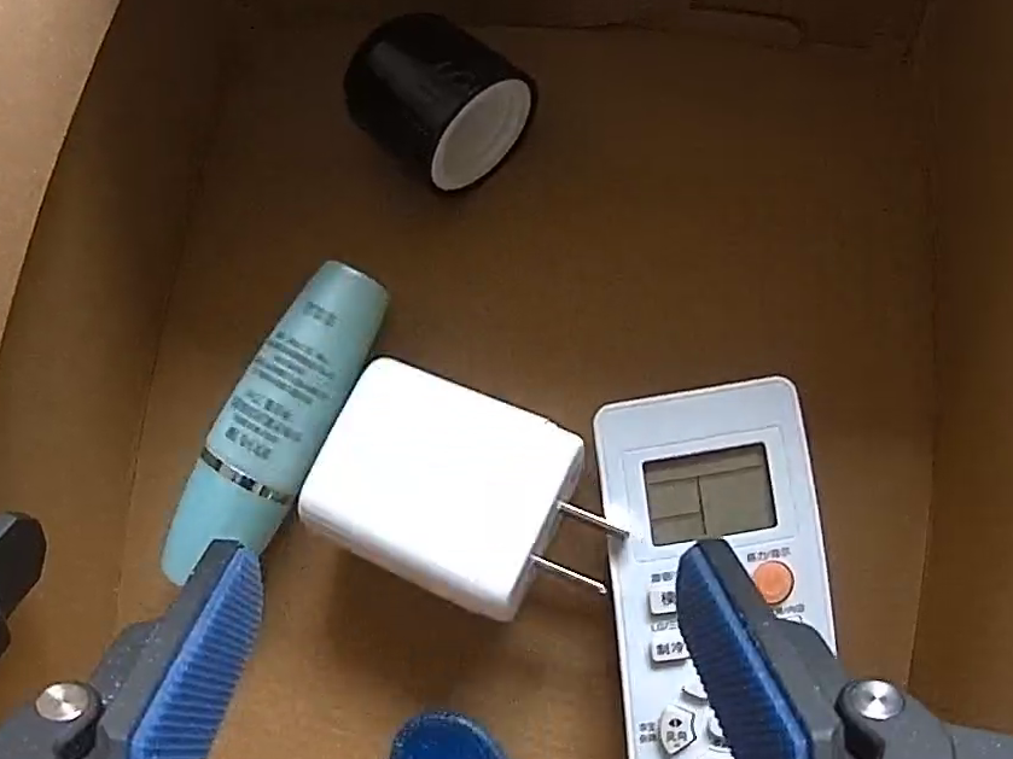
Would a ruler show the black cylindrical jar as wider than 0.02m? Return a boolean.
True
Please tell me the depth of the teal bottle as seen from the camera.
About 0.164m
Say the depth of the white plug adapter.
About 0.150m
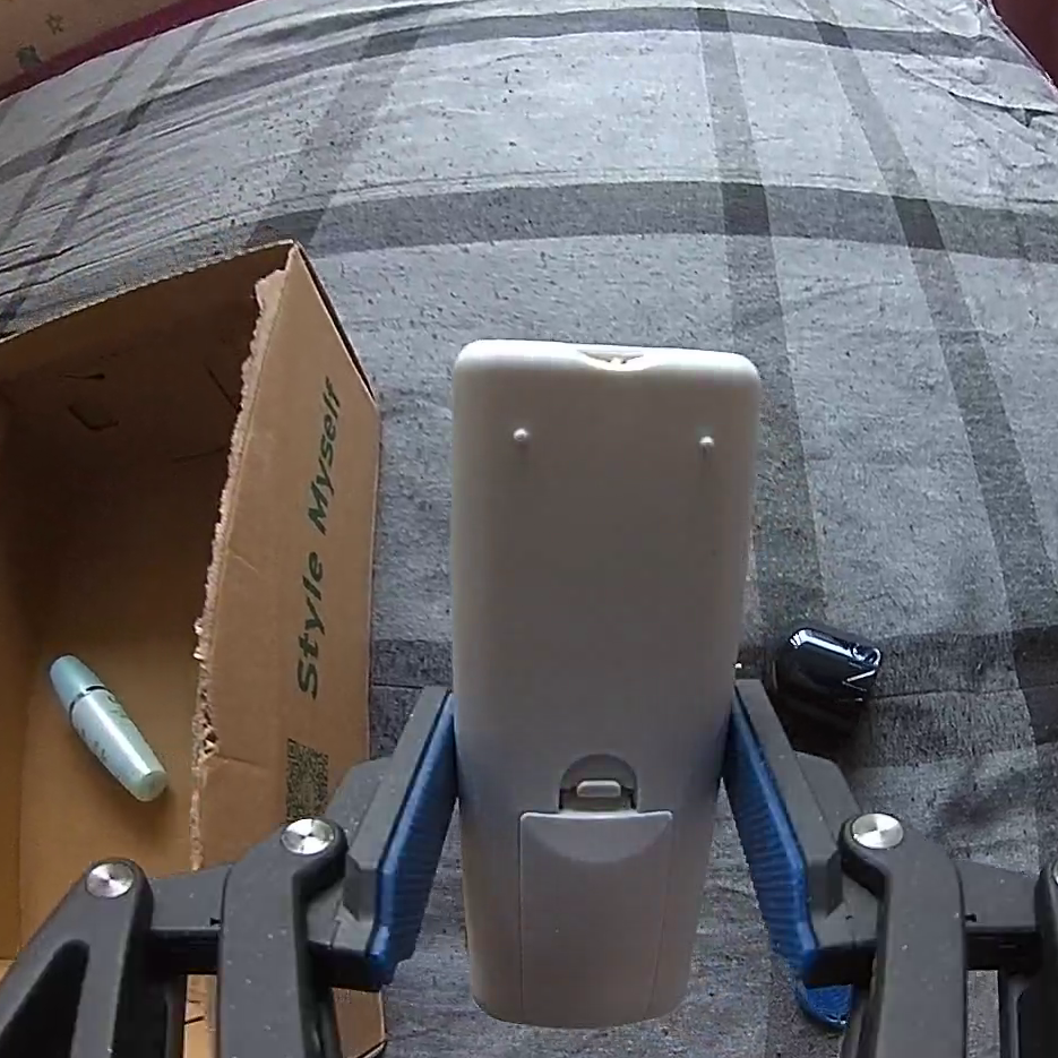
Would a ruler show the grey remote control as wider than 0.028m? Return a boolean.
True
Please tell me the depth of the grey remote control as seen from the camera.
About 0.092m
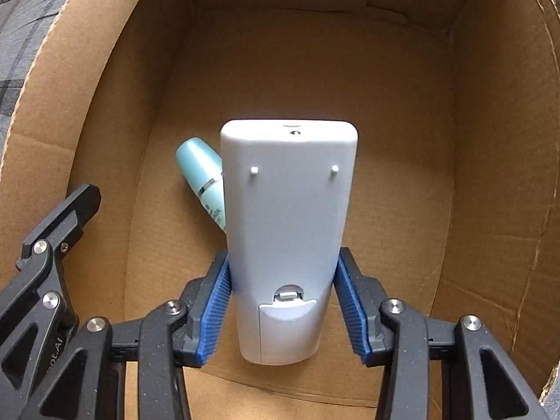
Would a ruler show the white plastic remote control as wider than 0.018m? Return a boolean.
True
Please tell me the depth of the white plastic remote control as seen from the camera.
About 0.092m
